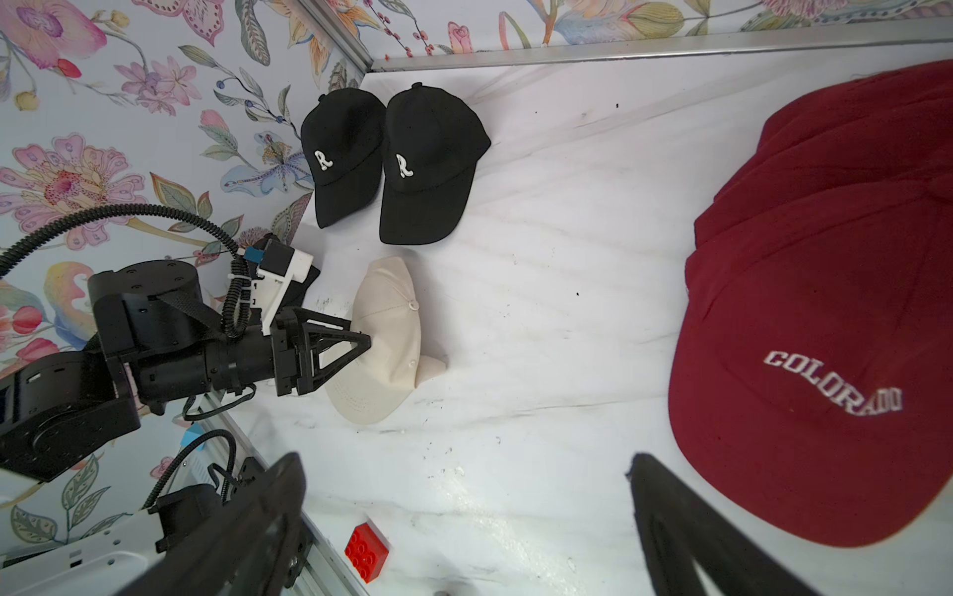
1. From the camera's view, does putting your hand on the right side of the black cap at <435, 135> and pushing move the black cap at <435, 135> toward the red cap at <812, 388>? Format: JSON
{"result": "no"}
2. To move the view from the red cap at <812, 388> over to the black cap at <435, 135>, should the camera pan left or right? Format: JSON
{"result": "left"}
